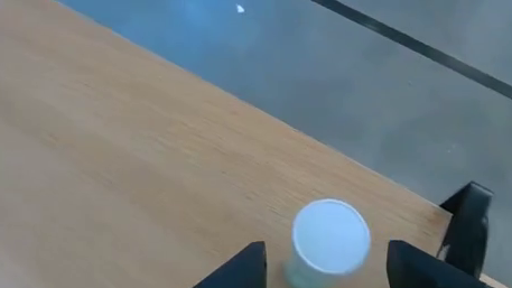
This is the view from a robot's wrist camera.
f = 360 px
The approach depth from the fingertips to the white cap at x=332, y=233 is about 0.6 inches.
